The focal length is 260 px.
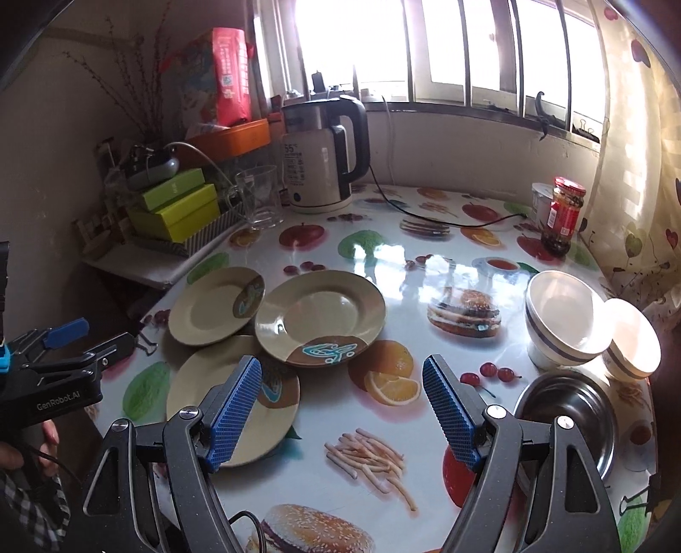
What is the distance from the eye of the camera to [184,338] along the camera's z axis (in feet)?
0.912

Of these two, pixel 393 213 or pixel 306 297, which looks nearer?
pixel 306 297

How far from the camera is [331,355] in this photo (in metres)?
0.242

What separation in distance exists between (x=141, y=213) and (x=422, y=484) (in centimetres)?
70.0

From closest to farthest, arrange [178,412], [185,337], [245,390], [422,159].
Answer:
[178,412]
[245,390]
[185,337]
[422,159]

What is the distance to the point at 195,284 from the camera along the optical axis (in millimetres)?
358

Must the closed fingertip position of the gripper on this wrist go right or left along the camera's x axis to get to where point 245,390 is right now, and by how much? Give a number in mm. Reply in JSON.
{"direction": "left", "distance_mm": 39}

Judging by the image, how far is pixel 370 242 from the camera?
1.386 feet

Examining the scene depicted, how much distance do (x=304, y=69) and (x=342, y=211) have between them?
0.439m

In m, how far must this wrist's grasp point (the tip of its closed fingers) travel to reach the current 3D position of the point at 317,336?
0.149

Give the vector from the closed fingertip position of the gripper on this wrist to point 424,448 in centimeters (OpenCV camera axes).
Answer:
(6.9, 9.6, 4.9)

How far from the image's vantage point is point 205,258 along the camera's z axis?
450 millimetres

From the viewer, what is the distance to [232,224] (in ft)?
1.835

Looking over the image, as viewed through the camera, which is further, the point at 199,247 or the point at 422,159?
the point at 422,159

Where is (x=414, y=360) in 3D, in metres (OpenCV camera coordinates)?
(0.075, 0.073, 0.247)

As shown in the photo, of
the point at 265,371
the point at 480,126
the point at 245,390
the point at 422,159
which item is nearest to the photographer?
the point at 245,390

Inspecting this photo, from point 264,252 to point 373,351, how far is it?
27.0cm

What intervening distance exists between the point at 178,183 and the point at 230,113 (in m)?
0.245

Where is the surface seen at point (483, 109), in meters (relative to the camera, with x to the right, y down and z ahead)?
(0.339, -0.422, 0.442)

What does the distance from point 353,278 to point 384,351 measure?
0.106m

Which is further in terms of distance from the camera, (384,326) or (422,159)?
(422,159)

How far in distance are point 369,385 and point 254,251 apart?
31.5 cm

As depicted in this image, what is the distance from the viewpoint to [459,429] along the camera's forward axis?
0.233 ft

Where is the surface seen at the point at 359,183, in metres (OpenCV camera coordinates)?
(0.053, -0.281, 0.666)

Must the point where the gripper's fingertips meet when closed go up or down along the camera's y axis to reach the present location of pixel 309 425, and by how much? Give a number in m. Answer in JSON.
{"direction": "down", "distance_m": 0.085}

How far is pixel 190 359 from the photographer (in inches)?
10.08

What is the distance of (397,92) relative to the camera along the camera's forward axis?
0.509 meters
